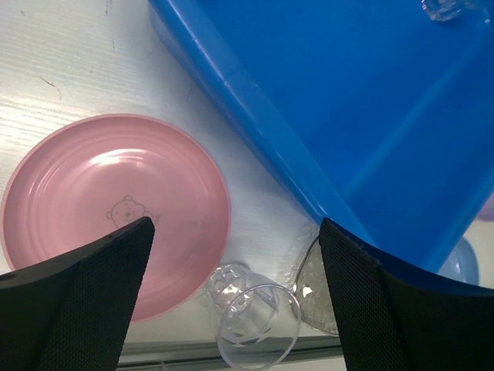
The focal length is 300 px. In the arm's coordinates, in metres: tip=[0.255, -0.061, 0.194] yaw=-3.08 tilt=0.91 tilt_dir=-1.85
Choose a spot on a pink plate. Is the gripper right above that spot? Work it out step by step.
Pink plate: at (109, 170)
Where the gripper would land: (172, 196)
Gap right in the image ≈ -0.060 m
Gap up in the image ≈ 0.027 m
Image right, in the arm's axes = (cos(yaw), sin(yaw)) = (cos(-3.08), sin(-3.08)) = (-0.998, -0.062)
Image up, in the arm's axes = (-sin(yaw), cos(yaw)) = (0.062, -0.998)
Move = gap right * image right + gap up * image up = -0.060 * (-0.998, -0.062) + 0.027 * (0.062, -0.998) = (0.062, -0.023) m
Target = tip + move = (0.255, -0.061) + (0.062, -0.023) = (0.317, -0.084) m
Length of the move = sqrt(0.062^2 + (-0.023)^2) = 0.066 m
Lined up (within 0.02 m)? 0.066 >= 0.02, so no
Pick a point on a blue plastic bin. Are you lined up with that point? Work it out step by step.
Blue plastic bin: at (360, 100)
Where the gripper would land: (172, 196)
Gap right in the image ≈ 0.239 m
Gap up in the image ≈ 0.122 m
Image right, in the arm's axes = (cos(yaw), sin(yaw)) = (cos(-3.08), sin(-3.08)) = (-0.998, -0.062)
Image up, in the arm's axes = (-sin(yaw), cos(yaw)) = (0.062, -0.998)
Move = gap right * image right + gap up * image up = 0.239 * (-0.998, -0.062) + 0.122 * (0.062, -0.998) = (-0.231, -0.137) m
Target = tip + move = (0.255, -0.061) + (-0.231, -0.137) = (0.024, -0.198) m
Length of the move = sqrt((-0.231)^2 + (-0.137)^2) = 0.269 m
Lined up (within 0.02 m)? 0.269 >= 0.02, so no
